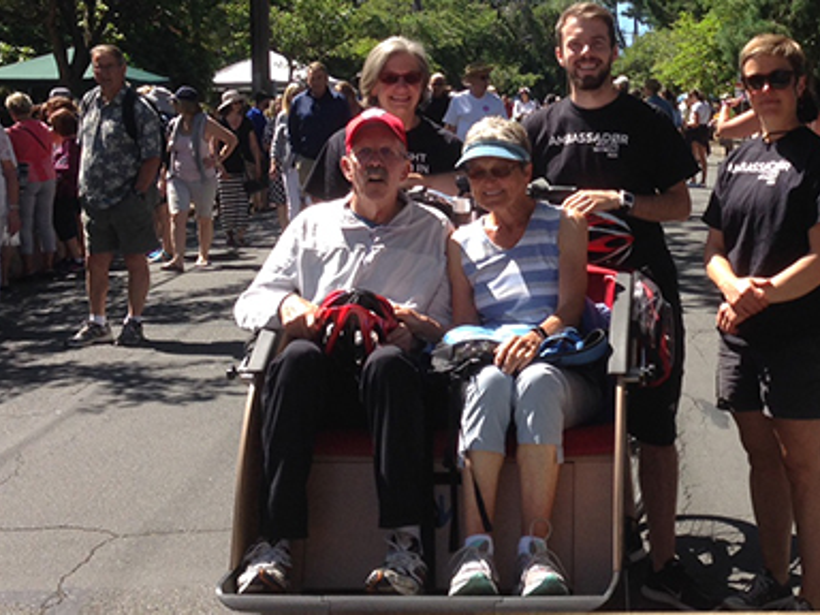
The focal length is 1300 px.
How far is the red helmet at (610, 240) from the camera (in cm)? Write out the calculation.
Opposite edges: (610, 213), (610, 268)
Real size ≈ 19.8 cm
Size in pixels = 268 - 213 = 55 px
Depth = focal length × real size / size in pixels = 1300 × 19.8 / 55 = 468.0 cm
